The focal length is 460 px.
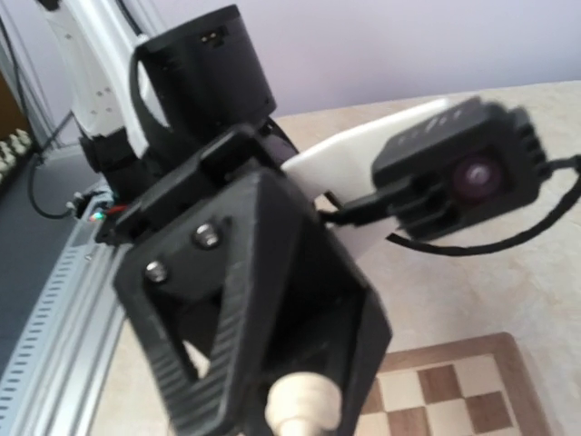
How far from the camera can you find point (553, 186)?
508mm

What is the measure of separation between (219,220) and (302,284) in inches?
1.78

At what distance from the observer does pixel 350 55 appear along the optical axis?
0.721 meters

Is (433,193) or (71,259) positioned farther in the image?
(71,259)

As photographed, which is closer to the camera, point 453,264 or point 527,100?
point 453,264

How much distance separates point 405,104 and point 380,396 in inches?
20.13

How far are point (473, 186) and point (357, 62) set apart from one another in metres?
0.642

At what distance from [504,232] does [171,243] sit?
428 millimetres

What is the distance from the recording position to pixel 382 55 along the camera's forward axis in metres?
0.720

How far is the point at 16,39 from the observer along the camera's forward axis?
0.716m

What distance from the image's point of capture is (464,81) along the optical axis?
744mm

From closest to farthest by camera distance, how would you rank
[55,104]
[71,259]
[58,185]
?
[71,259]
[58,185]
[55,104]

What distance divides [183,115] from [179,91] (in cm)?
1.2

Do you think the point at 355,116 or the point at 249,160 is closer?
the point at 249,160

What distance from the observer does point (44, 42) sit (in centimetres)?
72.2

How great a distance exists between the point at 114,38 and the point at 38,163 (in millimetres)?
635

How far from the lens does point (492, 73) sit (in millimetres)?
734

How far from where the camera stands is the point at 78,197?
0.674m

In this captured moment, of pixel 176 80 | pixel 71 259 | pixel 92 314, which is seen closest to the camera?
pixel 176 80

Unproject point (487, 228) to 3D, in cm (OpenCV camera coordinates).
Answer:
(21.8, 1.1, 47.9)

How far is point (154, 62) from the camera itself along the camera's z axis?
20.4cm

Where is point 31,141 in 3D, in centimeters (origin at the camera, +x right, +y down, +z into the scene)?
(-49.3, -14.9, 82.3)

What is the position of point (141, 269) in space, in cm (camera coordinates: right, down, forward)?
(-4.5, 1.6, 13.9)
